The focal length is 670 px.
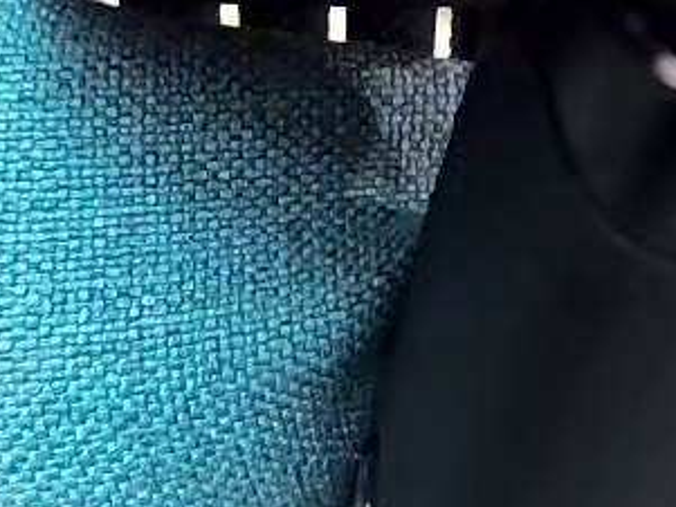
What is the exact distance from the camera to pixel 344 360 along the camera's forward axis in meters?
0.073

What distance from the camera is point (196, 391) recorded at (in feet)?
0.229

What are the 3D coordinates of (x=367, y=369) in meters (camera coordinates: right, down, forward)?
(0.003, 0.012, 0.074)

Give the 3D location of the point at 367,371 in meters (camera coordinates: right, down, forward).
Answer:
(0.003, 0.013, 0.074)

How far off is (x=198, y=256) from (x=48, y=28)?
2.8 centimetres

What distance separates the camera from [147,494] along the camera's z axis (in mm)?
71

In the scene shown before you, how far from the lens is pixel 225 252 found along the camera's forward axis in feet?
0.227

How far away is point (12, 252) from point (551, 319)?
0.051 meters

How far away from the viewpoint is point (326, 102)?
0.069 metres

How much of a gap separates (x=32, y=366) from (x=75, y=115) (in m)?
0.025

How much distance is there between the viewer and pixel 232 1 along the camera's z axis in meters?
0.068

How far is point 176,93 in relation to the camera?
0.067m

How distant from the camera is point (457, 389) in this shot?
6.5cm

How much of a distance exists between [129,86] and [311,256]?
0.083ft

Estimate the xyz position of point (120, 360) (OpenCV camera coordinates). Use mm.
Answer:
(-22, 10, 68)

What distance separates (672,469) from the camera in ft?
0.189

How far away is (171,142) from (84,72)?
11mm
